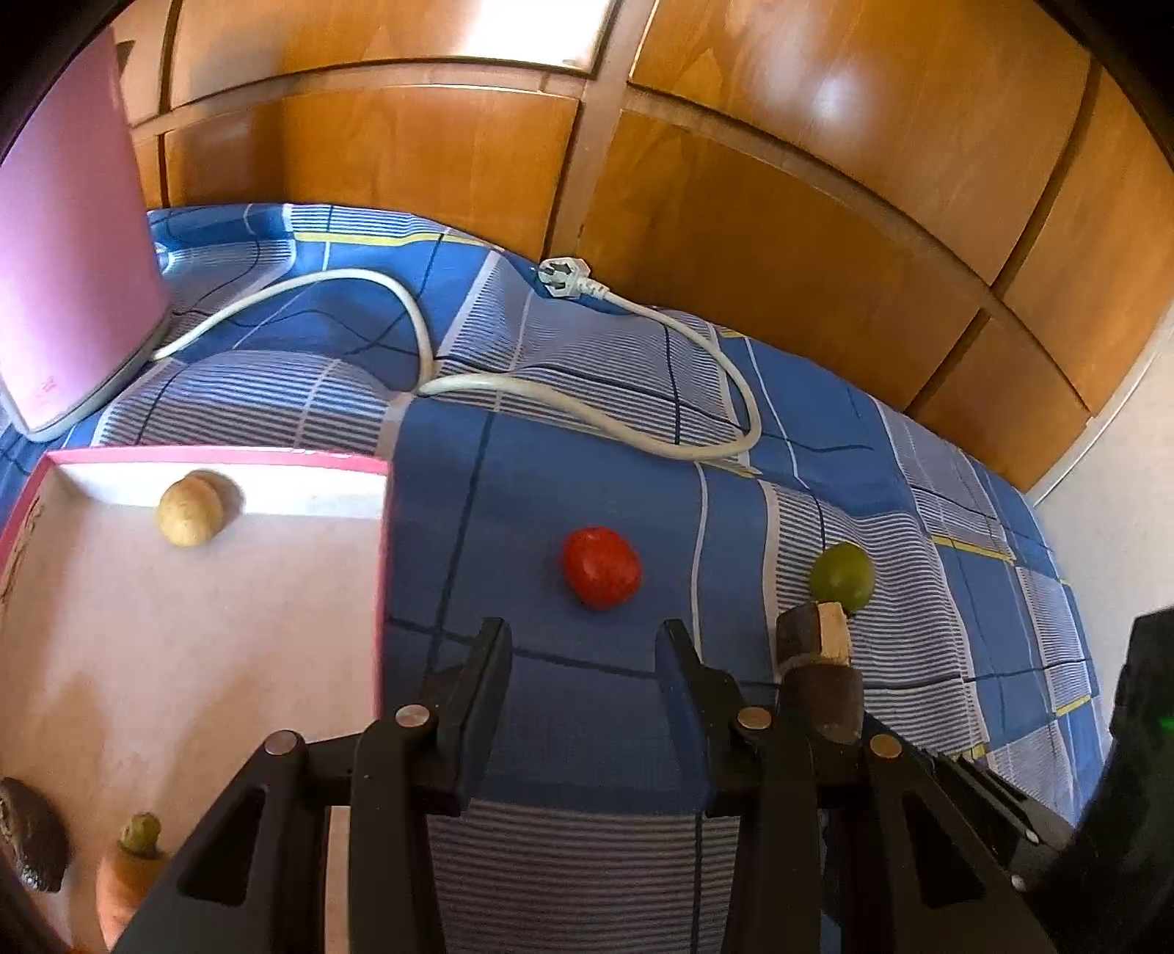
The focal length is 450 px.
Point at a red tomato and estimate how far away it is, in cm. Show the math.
Location: (601, 568)
Edges: (573, 532), (626, 599)
Span in pixels = sqrt((626 - 573)^2 + (599 - 532)^2) = 85 px
Actual span: about 3.0 cm
Distance = focal length * actual span / span in pixels = 450 * 3.0 / 85 = 15.9 cm
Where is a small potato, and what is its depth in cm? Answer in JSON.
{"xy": [202, 521], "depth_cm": 11.7}
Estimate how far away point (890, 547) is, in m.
0.22
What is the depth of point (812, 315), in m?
0.31
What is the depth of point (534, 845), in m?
0.11
